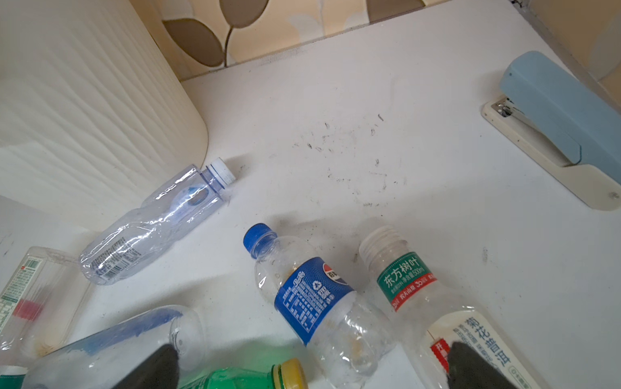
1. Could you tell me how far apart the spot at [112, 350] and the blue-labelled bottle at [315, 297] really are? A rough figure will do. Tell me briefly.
About 17 centimeters, straight-line.
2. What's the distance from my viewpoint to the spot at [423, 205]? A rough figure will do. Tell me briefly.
Depth: 29 centimeters.
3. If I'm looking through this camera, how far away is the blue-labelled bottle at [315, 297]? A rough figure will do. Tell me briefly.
21 centimeters, roughly.
